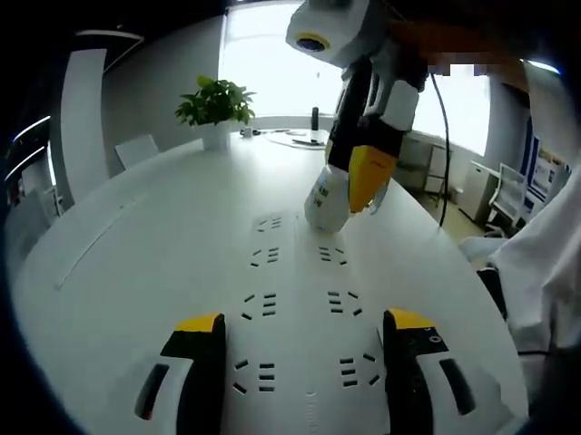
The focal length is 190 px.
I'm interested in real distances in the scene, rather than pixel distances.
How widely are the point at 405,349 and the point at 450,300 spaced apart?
0.397 feet

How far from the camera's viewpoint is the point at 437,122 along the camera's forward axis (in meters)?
1.79

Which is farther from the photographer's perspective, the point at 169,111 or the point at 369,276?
the point at 169,111

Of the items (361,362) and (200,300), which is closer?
(361,362)

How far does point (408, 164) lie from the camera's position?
2.25 m

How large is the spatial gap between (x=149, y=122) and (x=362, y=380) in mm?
3132

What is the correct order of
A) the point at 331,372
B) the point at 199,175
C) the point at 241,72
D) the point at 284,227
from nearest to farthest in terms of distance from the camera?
the point at 331,372 → the point at 284,227 → the point at 199,175 → the point at 241,72

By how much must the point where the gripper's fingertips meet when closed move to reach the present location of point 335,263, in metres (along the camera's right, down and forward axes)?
(0.031, -0.020, 0.022)

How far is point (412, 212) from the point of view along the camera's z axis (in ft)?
0.90

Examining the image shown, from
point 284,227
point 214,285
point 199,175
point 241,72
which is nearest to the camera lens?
point 214,285

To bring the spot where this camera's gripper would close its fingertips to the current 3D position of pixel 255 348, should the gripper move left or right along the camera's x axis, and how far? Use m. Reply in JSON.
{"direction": "left", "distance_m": 0.020}

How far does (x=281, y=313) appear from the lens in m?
0.10

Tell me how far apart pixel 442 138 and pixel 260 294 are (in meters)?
2.87

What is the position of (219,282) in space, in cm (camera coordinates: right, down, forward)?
(-7.2, 5.3, 15.9)

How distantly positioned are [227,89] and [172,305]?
84.2cm

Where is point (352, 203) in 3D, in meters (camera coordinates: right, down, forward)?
(0.039, -0.015, 0.135)

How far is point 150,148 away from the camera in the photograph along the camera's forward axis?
1.10 m

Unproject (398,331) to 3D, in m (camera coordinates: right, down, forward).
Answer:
(0.050, 0.054, 0.076)

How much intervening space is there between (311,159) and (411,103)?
1.510ft

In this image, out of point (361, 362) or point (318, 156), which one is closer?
point (361, 362)

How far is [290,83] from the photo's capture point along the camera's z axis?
5.737 feet

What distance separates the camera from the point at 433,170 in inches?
87.92

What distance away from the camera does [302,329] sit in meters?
0.09

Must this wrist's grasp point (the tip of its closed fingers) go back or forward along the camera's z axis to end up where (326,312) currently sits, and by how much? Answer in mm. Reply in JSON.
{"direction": "back", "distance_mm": 20}

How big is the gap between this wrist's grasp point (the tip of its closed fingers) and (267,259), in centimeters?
4.1

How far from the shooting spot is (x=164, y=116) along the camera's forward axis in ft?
5.88

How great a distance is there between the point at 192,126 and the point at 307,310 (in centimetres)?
94.5
